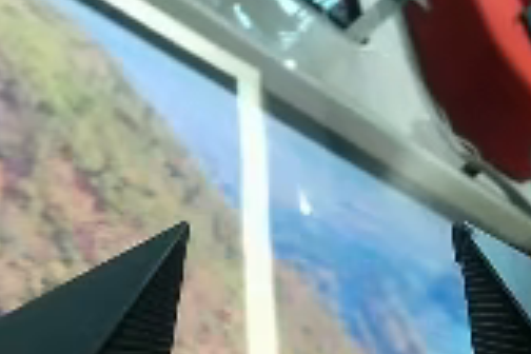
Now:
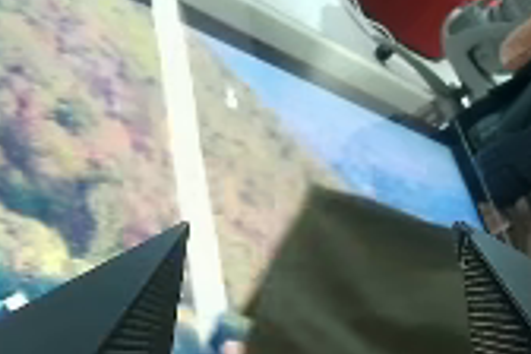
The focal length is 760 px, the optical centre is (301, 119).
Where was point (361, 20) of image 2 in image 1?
[450, 136]
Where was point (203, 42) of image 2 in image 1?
[343, 169]
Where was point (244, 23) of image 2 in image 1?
[377, 149]
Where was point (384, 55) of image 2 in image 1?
[472, 172]
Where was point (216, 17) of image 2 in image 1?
[352, 142]
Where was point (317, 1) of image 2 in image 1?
[407, 114]
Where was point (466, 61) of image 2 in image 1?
out of view
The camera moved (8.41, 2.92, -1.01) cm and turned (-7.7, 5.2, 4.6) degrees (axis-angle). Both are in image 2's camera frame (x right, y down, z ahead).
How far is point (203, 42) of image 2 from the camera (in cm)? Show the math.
In image 1: (343, 169)
Lens distortion: small
With the camera's turn undone = (343, 169) rotated by (7.7, -5.2, -4.6) degrees = (274, 66)
Shift in x = 274 − 203 = 71 px
Pixels from centre = 274 − 301 = -27 px
Depth = (focal length × move right − pixels from centre × move ahead) / shift = (760 × 8.41 − (-27) × (-1.01)) / 71 = (6391.6 − 27.27) / 71 = 6364.33 / 71 = 89.6 cm
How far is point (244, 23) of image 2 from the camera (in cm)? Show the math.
In image 1: (377, 149)
Lens distortion: small
With the camera's turn undone = (377, 149) rotated by (7.7, -5.2, -4.6) degrees = (306, 43)
Shift in x = 306 − 244 = 62 px
Pixels from centre = 306 − 301 = 5 px
Depth = (focal length × move right − pixels from centre × move ahead) / shift = (760 × 8.41 − 5 × (-1.01)) / 62 = (6391.6 − (-5.05)) / 62 = 6396.65 / 62 = 103.2 cm
